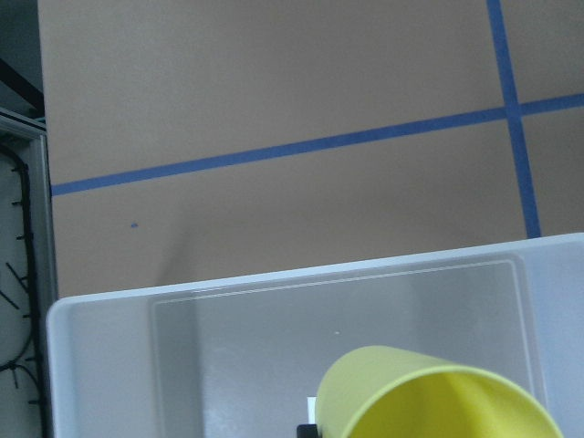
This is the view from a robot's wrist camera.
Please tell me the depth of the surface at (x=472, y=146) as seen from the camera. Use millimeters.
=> It's 325 millimeters away.
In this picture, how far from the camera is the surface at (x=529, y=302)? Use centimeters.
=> Looks like 30.9 centimeters.
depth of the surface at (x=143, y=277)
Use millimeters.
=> About 363 millimeters from the camera.
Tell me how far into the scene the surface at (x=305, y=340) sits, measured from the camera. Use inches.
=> About 13.2 inches from the camera.
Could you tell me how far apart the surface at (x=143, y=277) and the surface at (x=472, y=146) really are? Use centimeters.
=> Just about 28.8 centimeters.
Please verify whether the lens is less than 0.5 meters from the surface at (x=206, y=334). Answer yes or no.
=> yes
